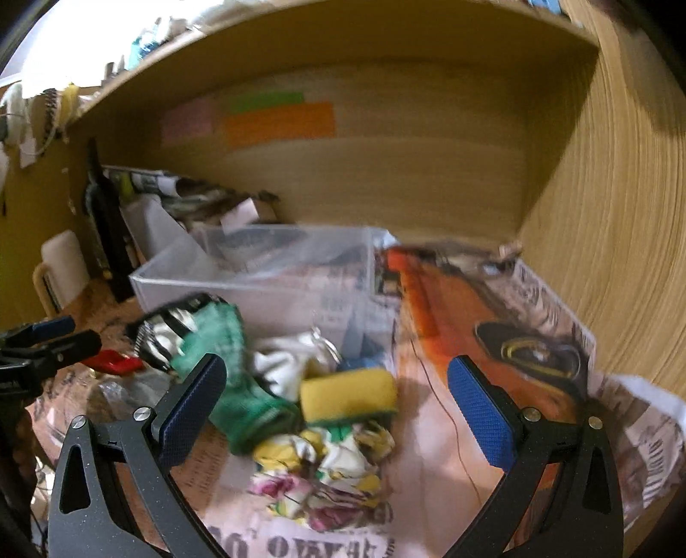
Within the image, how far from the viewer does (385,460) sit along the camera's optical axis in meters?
0.139

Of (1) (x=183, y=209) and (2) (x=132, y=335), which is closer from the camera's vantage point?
(2) (x=132, y=335)

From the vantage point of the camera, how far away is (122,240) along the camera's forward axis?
0.318m

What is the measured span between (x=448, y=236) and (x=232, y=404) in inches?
15.76

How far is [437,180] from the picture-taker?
37.3 cm

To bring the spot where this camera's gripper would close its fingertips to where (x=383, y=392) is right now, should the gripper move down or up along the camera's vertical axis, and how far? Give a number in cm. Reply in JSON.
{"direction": "down", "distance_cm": 3.2}

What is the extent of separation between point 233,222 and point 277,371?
0.313 meters

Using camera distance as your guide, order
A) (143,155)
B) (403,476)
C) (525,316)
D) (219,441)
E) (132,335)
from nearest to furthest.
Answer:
1. (403,476)
2. (219,441)
3. (132,335)
4. (525,316)
5. (143,155)

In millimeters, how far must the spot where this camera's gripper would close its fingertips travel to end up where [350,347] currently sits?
110

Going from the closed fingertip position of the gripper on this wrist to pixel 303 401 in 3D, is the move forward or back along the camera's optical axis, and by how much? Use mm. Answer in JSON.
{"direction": "forward", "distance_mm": 26}

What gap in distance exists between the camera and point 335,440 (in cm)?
14.8

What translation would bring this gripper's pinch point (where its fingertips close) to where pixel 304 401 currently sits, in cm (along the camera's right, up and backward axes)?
(-2.1, -3.7, -2.6)

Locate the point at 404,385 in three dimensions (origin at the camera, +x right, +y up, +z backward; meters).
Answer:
(0.056, -0.084, -0.203)

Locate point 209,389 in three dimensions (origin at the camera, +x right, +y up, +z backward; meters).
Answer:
(-0.049, -0.040, -0.088)

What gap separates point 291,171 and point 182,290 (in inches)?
11.31

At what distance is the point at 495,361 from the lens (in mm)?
216

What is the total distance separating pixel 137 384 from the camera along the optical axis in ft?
0.526

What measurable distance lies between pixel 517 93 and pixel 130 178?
0.654 meters

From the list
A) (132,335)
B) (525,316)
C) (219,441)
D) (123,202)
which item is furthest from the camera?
(123,202)

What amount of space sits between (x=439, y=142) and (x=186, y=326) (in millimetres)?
409

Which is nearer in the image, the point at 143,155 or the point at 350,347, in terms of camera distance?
the point at 350,347

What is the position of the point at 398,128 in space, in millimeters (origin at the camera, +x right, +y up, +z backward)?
(96, 238, -347)

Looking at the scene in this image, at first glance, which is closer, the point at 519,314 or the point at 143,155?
the point at 519,314

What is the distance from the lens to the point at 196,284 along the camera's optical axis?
0.219 m

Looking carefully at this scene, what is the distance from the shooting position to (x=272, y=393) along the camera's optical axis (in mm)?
166

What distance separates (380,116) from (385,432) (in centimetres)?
40.3

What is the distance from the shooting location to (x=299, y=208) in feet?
1.473
